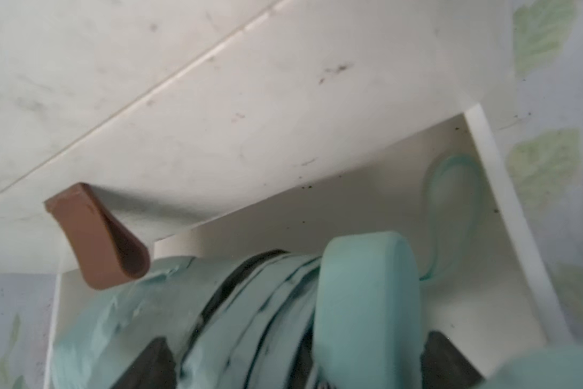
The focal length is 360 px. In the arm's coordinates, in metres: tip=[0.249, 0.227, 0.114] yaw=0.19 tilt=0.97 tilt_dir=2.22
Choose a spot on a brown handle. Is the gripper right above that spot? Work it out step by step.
Brown handle: pixel (113, 257)
Spot straight below the gripper: (406, 323)
Error right in the image ~ -0.051 m
Error up in the image ~ 0.022 m
Image right, in the arm's axes = (cos(yaw), sin(yaw)) = (cos(0.19), sin(0.19)) = (0.982, 0.189)
Image up, in the arm's axes = (-sin(yaw), cos(yaw)) = (-0.189, 0.982)
Move = error right * image right + error up * image up = -0.051 * (0.982, 0.189) + 0.022 * (-0.189, 0.982) = (-0.054, 0.012) m
Goal = tip + move = (0.249, 0.227) + (-0.054, 0.012) = (0.195, 0.239) m
Length of the move = sqrt((-0.054)**2 + 0.012**2) = 0.055 m
Lined up (within 0.02 m)? 0.055 >= 0.02, so no
